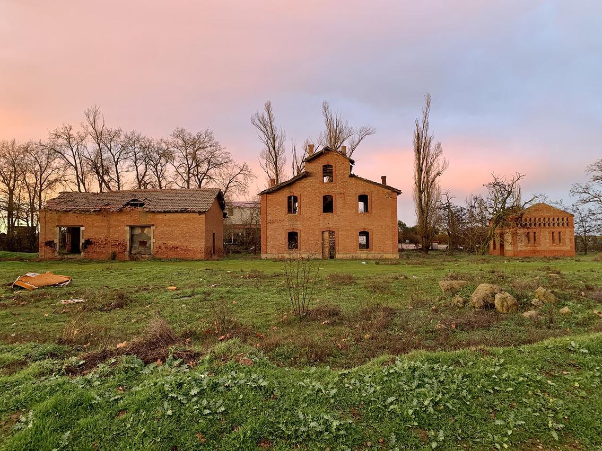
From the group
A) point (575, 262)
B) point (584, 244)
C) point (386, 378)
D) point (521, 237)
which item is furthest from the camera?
point (584, 244)

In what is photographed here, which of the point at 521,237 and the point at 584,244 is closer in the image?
the point at 521,237

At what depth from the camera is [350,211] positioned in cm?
2771

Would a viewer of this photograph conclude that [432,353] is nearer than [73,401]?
No

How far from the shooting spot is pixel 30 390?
12.4ft

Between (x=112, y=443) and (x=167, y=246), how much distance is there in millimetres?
24310

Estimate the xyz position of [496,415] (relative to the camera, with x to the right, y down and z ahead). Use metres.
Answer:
(2.22, 2.16, 3.77)

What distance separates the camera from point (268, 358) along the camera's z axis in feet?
17.5

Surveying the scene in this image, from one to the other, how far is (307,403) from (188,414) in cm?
131

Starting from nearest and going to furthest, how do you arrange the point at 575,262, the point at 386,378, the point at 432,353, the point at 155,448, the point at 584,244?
the point at 155,448, the point at 386,378, the point at 432,353, the point at 575,262, the point at 584,244

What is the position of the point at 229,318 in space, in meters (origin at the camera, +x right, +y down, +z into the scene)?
(-1.64, 2.13, 7.58)

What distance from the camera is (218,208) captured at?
30189mm

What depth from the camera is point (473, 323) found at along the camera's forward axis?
726cm

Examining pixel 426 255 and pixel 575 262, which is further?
pixel 426 255

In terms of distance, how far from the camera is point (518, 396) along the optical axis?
4.06m

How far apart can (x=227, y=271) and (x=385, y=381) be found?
13.4m

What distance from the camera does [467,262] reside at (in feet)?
75.1

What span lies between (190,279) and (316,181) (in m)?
16.2

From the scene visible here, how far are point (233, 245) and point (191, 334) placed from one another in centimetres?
3301

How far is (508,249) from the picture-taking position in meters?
30.5

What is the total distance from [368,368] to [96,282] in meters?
13.4

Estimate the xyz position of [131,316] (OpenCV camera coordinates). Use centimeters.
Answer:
(-431, 231, 846)

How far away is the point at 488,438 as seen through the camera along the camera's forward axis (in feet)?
11.3
